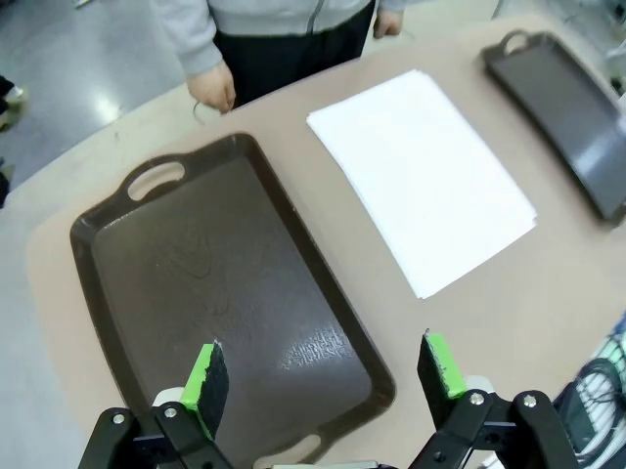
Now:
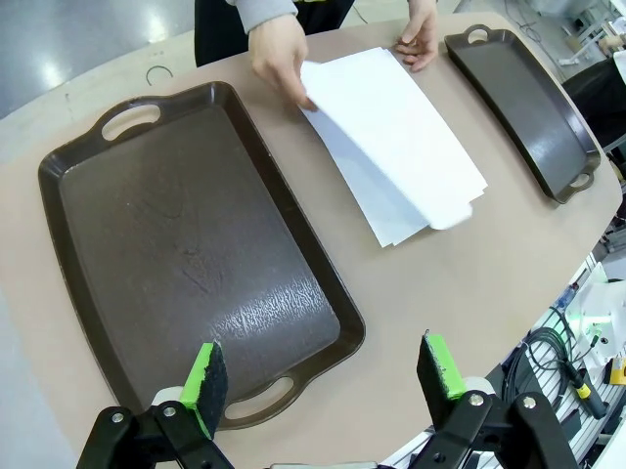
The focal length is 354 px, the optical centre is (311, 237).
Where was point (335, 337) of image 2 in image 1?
[365, 397]
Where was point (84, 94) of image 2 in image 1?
[134, 131]
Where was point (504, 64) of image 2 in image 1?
[547, 72]
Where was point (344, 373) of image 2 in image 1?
[376, 430]
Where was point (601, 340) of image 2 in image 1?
out of view
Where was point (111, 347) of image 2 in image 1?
[146, 402]
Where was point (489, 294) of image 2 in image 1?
[537, 338]
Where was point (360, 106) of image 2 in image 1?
[392, 141]
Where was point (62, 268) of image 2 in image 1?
[97, 329]
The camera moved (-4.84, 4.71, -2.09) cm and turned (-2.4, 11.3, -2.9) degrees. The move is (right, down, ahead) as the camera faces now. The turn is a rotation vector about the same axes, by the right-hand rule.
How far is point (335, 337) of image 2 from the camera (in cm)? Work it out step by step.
Match in image 1: (365, 397)
Lens distortion: too large to triangulate
Depth ≈ 40.1 cm
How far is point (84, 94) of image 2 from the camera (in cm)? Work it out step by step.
Match in image 1: (134, 131)
Lens distortion: too large to triangulate
Depth ≈ 132.4 cm
